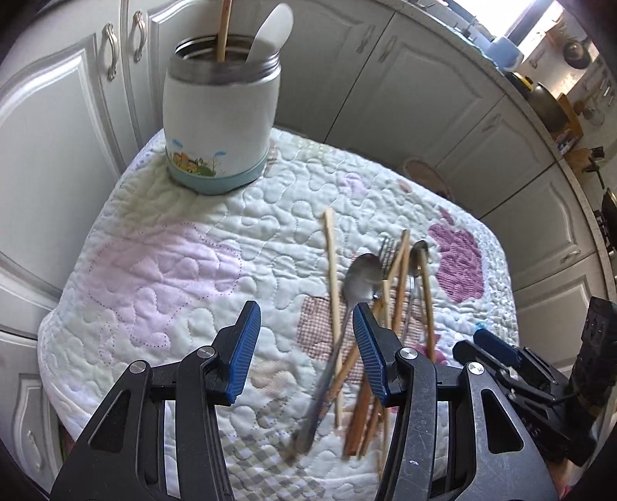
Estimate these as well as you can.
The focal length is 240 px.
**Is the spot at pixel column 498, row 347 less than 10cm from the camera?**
No.

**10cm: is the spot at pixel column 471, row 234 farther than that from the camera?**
Yes.

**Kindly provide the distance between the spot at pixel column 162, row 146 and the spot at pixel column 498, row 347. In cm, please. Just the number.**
40.3

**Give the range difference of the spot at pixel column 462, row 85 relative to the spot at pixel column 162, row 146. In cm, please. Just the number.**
28.3

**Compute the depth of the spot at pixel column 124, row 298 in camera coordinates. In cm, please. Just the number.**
14.5

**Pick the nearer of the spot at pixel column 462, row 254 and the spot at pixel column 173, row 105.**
spot at pixel column 173, row 105

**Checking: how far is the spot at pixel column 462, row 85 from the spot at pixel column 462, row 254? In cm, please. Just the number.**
64.3

